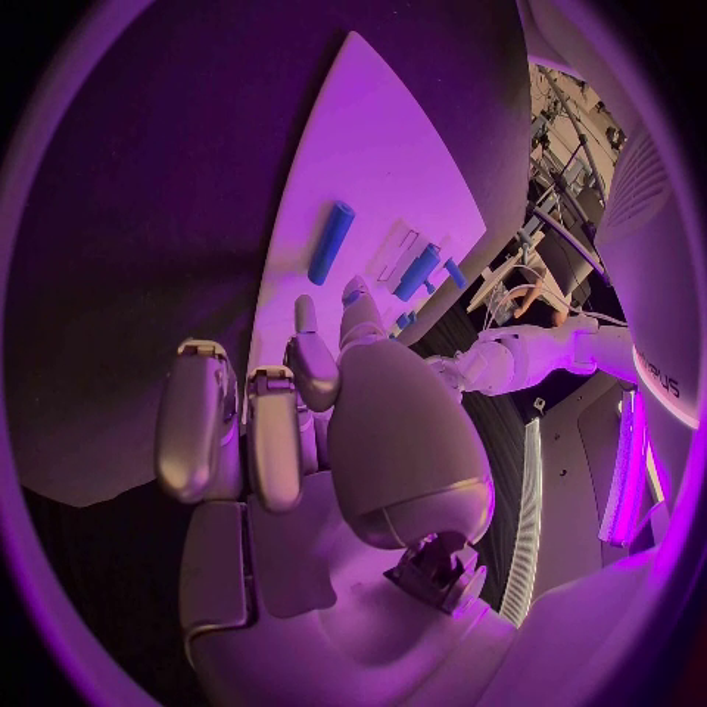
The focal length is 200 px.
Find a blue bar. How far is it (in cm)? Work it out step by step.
Position in the image: (330, 243)
Opposite edges: (312, 283), (346, 205)
Span in pixels = √((346 - 312)² + (283 - 205)²) = 85 px
True span ≈ 5.0 cm
Distance from the camera = focal length · true span / span in pixels = 200 · 5.0 / 85 = 11.8 cm
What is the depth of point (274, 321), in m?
0.167
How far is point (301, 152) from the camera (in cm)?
7.8
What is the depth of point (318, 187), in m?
0.099
